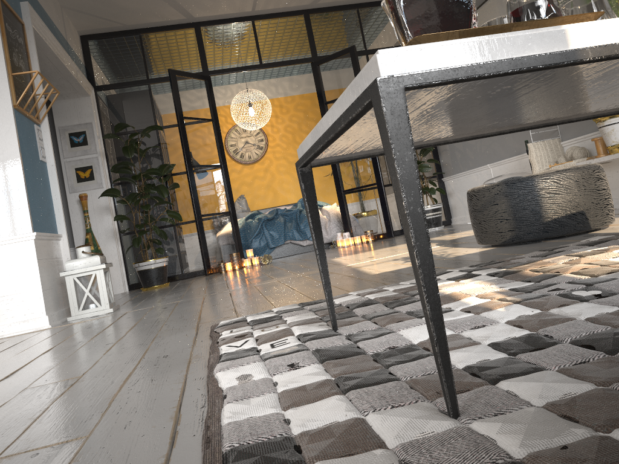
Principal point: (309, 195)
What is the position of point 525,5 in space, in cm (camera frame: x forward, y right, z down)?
(83, 33, -29)

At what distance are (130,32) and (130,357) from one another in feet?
17.8

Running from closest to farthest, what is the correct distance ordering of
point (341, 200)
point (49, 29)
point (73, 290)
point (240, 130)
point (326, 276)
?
point (326, 276)
point (73, 290)
point (49, 29)
point (341, 200)
point (240, 130)

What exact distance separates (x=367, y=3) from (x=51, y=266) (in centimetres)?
504

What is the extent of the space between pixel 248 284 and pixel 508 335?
2.70 metres

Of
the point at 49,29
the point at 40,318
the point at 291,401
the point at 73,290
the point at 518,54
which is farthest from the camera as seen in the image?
the point at 49,29

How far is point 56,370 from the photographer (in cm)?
172

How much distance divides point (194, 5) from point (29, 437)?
5654 mm

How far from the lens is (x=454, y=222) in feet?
21.9

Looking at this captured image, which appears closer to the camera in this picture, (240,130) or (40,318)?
(40,318)

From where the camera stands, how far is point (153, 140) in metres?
6.23

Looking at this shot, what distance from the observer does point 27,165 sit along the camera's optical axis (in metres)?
3.46

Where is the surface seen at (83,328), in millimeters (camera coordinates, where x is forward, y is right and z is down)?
(2824, -1192, 705)

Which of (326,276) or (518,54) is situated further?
(326,276)

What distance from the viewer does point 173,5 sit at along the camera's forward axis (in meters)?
5.91

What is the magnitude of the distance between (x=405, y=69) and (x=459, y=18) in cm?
17

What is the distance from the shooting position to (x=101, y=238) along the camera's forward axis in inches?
232

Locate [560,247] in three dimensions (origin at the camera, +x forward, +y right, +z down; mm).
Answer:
(2134, 1002, 207)

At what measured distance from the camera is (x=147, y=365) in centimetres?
151

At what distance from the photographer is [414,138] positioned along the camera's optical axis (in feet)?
4.31

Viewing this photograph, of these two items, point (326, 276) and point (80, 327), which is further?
point (80, 327)

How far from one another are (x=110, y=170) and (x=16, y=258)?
2.93 meters

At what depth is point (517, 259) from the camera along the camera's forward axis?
6.76 ft
